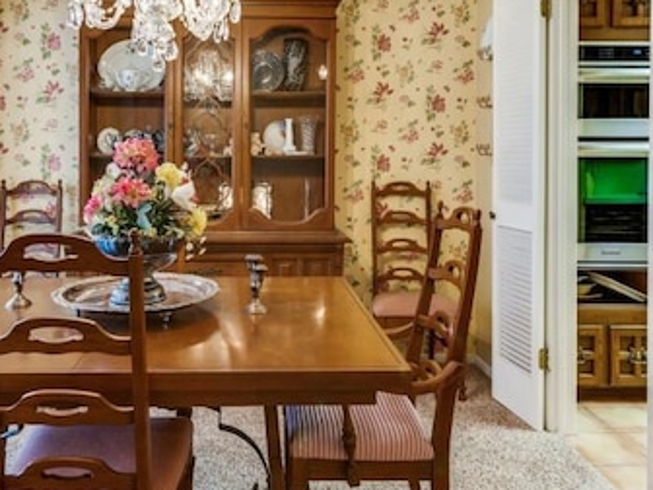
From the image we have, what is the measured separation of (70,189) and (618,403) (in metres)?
3.28

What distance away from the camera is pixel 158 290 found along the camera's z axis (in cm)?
188

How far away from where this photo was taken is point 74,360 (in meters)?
1.42

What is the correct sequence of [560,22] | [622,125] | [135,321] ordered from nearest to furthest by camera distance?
[135,321], [560,22], [622,125]

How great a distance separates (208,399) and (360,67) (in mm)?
2694

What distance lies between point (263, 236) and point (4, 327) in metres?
1.80

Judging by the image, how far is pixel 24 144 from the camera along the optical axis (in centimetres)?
348

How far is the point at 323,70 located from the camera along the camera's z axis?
3463 mm

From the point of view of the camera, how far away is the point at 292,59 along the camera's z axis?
3.46 meters

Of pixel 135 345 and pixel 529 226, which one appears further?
pixel 529 226

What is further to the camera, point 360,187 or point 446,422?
point 360,187

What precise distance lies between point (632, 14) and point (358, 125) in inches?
60.9

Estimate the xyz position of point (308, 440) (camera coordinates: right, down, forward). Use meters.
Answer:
(-0.06, 0.52, 1.75)

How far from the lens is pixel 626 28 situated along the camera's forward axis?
312cm

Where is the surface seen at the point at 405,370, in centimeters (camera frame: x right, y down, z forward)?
(17, 28, 145)

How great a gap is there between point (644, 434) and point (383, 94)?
86.0 inches

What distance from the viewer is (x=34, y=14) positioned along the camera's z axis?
337cm

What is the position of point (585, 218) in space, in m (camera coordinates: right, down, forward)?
(1.31, -0.15, 3.24)

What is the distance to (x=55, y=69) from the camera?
3.44 m

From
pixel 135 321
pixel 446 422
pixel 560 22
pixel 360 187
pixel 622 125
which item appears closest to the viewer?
pixel 135 321

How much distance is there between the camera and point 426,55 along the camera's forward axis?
3683mm

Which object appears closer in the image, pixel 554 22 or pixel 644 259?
pixel 554 22

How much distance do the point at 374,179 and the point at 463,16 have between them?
3.78ft
